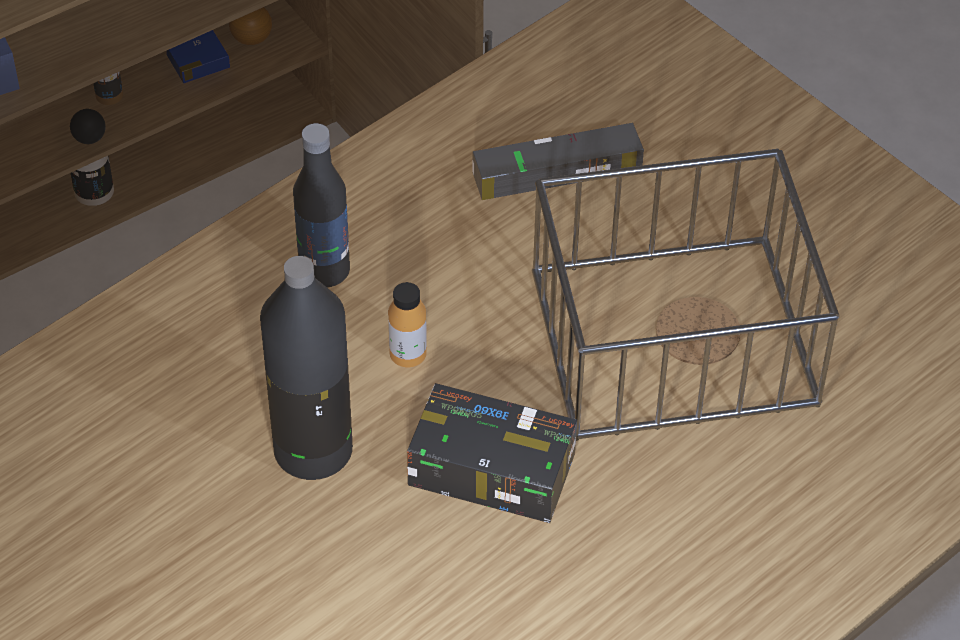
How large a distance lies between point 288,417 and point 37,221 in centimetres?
152.1

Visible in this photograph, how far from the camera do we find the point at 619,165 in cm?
287.0

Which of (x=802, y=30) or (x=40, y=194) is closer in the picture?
(x=40, y=194)

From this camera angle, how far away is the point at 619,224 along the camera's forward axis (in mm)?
2835

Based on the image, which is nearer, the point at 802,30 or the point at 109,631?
the point at 109,631

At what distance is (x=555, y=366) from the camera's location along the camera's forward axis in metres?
2.691

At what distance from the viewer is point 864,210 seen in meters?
2.852

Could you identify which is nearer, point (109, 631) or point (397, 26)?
point (109, 631)

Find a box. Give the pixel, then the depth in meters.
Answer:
(491, 452), 2.543 meters

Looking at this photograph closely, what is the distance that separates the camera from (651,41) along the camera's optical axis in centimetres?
303.0

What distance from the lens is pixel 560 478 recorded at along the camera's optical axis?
255.7cm

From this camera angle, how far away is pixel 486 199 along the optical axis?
2857mm

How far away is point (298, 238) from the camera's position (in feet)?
8.940

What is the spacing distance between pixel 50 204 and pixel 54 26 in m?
0.346

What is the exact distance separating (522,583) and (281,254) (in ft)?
1.758

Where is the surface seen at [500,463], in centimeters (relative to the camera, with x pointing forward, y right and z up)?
(253.4, 2.2, -15.4)

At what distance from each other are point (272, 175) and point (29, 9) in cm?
62.1

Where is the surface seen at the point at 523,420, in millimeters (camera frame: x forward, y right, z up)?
(2570, 47, -109)
